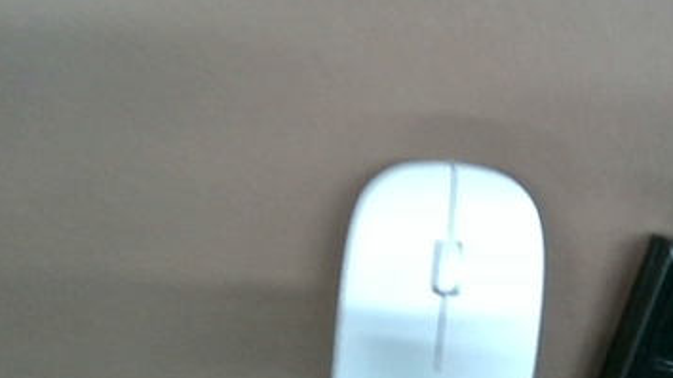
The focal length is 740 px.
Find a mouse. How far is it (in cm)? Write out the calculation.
Pixel: (442, 291)
Edges: (337, 326), (538, 341)
Size in pixels = sqrt((538 - 337)^2 + (341 - 326)^2) = 202 px
Real size: about 5.5 cm
Distance from the camera = focal length * real size / size in pixels = 740 * 5.5 / 202 = 20.1 cm
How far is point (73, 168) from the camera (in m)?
0.21
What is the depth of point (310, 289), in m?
0.22
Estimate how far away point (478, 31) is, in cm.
20.6
